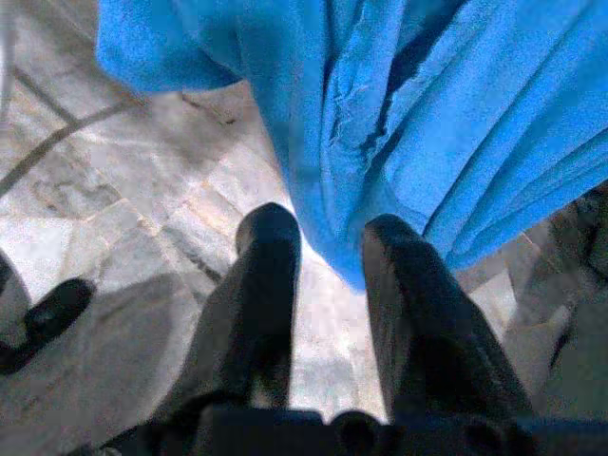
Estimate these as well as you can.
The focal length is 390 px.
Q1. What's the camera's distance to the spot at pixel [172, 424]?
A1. 0.06 meters

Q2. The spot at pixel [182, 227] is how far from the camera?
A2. 0.80 meters

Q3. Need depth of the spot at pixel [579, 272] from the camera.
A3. 1.06 meters

